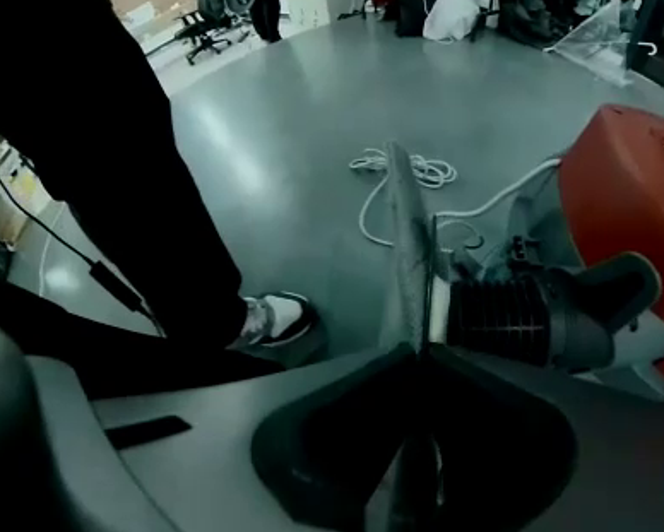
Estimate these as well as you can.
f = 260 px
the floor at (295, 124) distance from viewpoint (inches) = 37.1
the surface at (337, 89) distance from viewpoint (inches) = 39.3
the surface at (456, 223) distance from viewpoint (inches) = 22.6
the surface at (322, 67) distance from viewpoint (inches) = 45.4
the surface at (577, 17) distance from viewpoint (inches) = 28.0
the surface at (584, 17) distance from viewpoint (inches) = 27.0
